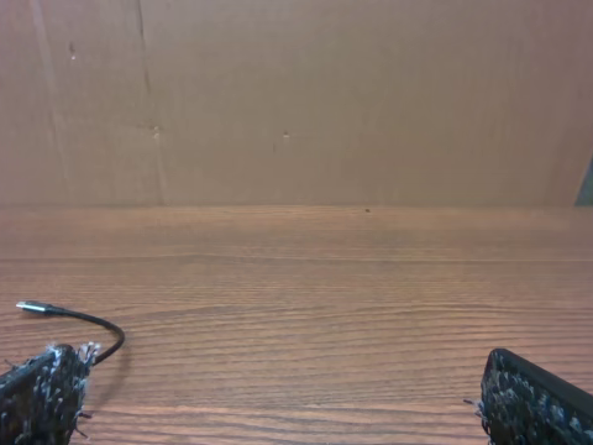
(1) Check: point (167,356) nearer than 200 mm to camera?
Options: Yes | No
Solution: No
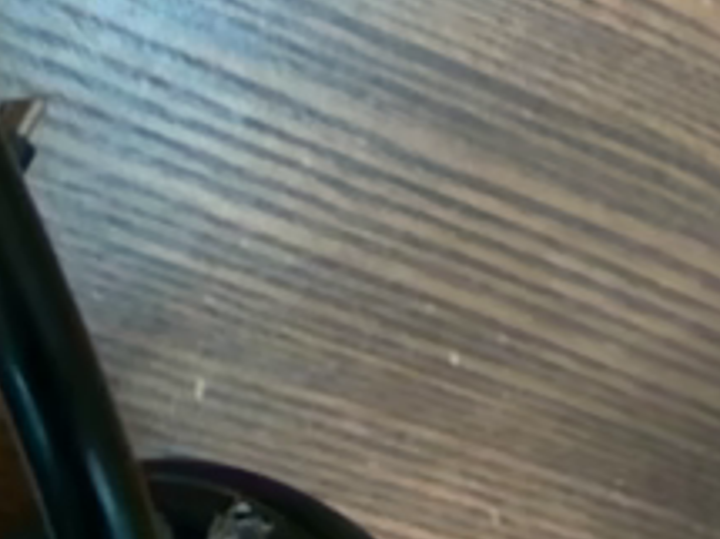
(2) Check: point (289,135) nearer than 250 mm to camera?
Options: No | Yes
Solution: Yes
